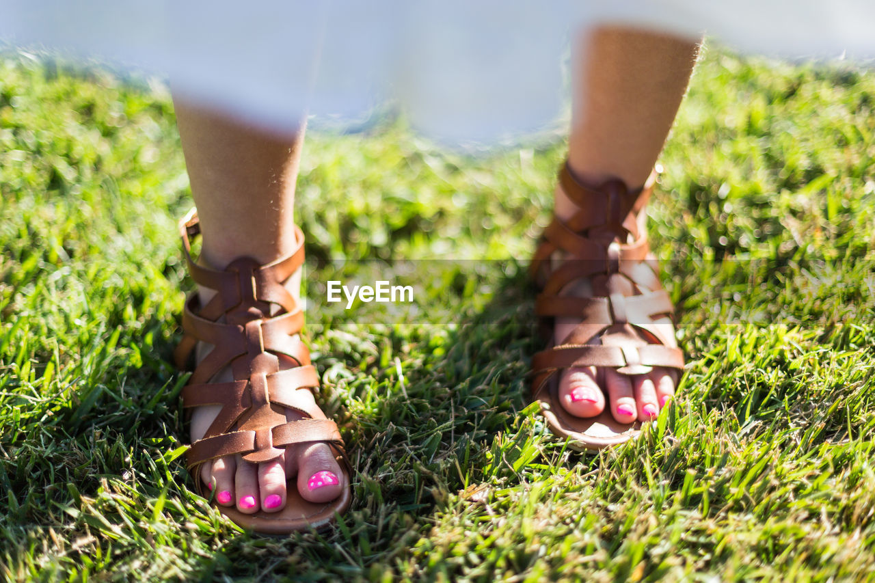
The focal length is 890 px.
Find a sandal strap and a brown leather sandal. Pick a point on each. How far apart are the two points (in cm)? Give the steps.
Sandal strap: at (250, 439), depth ~ 49.2 cm
Brown leather sandal: at (259, 377), depth ~ 51.2 cm
Gap across the image ~ 3.3 cm
Depth gap = 51.2 - 49.2 = 2.0 cm
Distance = sqrt(gap across the image**2 + depth gap**2) = sqrt(3.3**2 + 2.0**2) = 3.9 cm
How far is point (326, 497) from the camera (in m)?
0.48
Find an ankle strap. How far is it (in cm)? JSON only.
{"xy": [227, 276], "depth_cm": 52.2}
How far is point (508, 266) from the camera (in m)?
0.67
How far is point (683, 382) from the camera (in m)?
0.55
